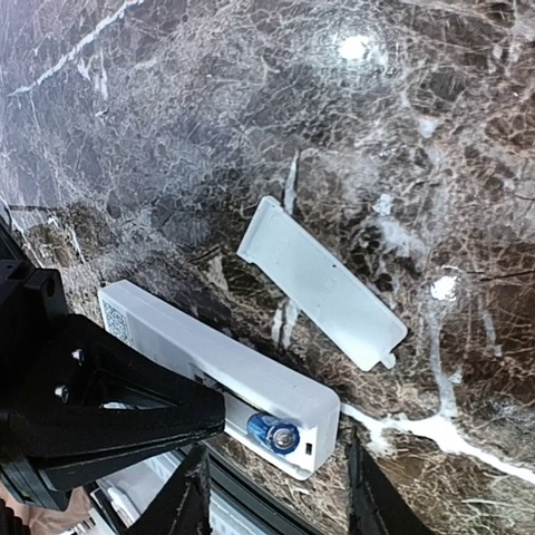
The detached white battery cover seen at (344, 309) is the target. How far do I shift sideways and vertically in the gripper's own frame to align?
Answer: right by 2.1 centimetres / up by 2.5 centimetres
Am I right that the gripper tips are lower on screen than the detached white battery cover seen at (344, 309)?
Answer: yes
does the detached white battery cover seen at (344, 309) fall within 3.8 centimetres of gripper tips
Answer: no
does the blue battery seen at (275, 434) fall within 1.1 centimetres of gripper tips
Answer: no
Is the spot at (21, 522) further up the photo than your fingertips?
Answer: no
